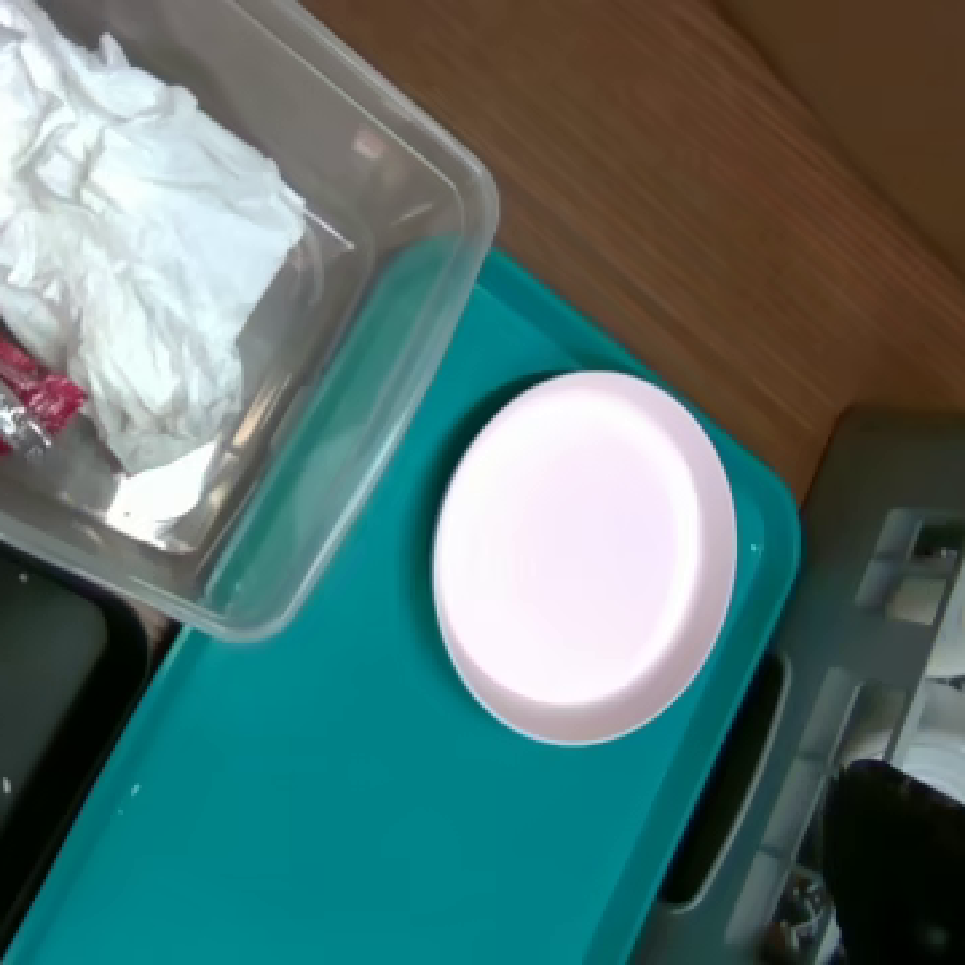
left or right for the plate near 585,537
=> Right.
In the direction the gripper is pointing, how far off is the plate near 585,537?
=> 32.2 centimetres.
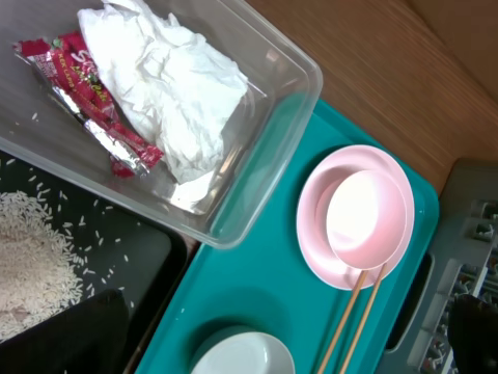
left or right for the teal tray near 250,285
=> Left.
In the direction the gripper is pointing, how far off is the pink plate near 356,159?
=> 33.6 centimetres.
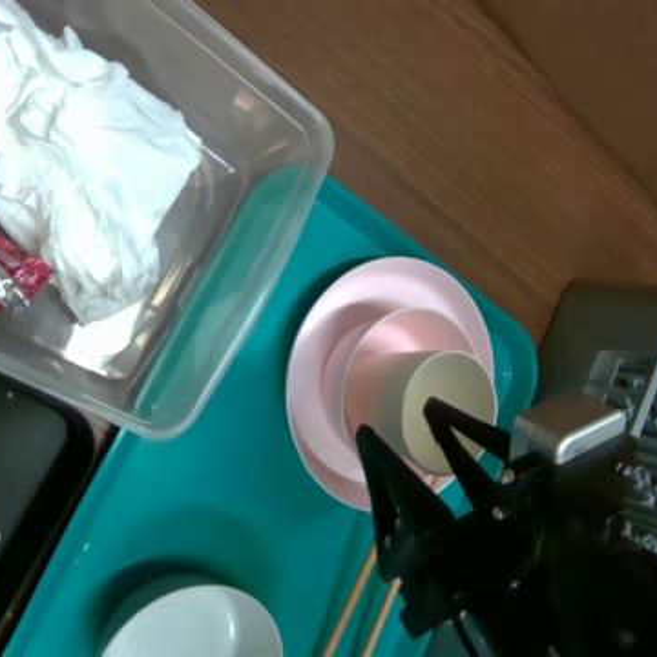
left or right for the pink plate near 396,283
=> Right.
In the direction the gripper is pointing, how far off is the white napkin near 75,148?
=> 25.9 centimetres.
